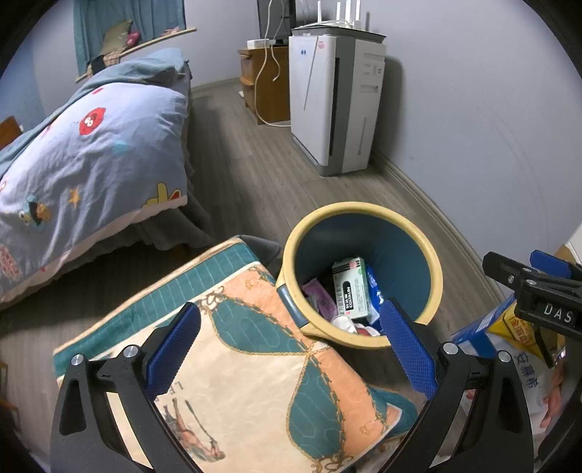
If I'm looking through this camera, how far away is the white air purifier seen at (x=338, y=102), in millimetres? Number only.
646
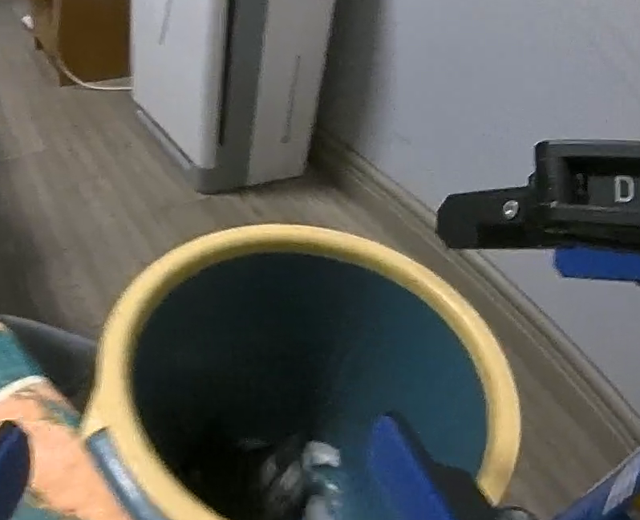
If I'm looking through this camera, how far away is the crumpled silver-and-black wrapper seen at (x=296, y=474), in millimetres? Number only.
417
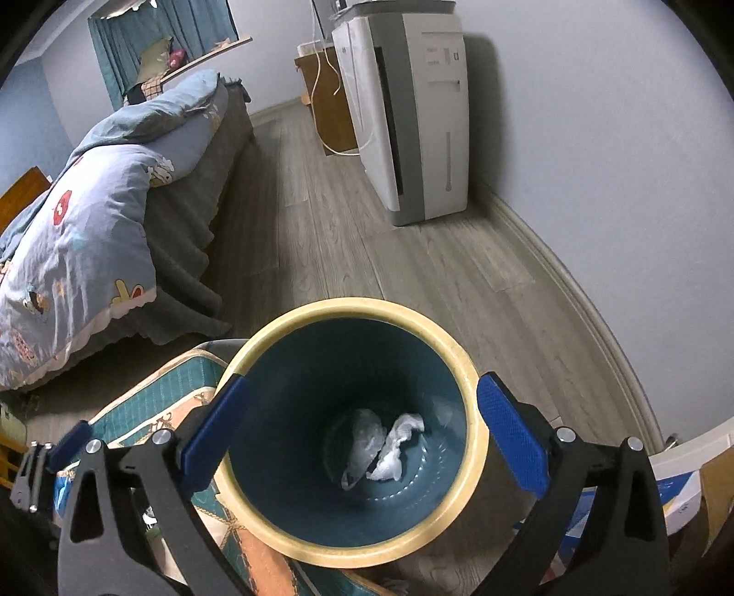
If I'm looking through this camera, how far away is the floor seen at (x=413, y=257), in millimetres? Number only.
688
